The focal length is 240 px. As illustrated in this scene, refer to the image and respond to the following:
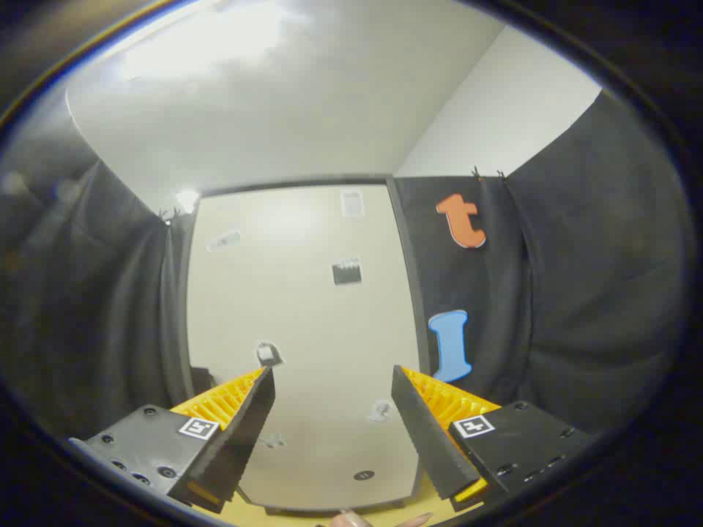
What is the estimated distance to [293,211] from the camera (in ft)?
1.327

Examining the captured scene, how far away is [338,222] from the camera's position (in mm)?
408

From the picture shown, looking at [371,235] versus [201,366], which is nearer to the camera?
[201,366]

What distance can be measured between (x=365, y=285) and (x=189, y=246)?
314mm

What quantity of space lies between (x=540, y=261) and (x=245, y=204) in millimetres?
1028

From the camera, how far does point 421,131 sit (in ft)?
5.719

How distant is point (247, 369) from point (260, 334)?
6.6cm

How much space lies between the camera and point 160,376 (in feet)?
2.113

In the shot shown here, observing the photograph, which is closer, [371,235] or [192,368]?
[192,368]

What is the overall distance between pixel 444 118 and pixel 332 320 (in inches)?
77.30

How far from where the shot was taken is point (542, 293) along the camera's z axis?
725 millimetres

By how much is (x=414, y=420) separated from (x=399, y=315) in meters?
0.267

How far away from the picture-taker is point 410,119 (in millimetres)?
1608

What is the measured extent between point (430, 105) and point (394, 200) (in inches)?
69.41

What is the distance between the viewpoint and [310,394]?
30.5cm

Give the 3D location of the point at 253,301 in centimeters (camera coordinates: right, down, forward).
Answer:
(-14.6, 6.5, 33.4)

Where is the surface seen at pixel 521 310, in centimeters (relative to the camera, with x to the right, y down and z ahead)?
(69.1, 20.8, 78.0)

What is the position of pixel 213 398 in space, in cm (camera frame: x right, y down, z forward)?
(-6.7, 7.6, 8.5)

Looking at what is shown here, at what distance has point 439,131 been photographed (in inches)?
61.16

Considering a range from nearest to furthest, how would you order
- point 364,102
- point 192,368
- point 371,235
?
point 192,368
point 371,235
point 364,102

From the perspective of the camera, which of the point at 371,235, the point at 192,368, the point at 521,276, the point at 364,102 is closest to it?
the point at 192,368

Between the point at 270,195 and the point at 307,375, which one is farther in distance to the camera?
the point at 270,195

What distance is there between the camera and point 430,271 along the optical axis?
840 mm
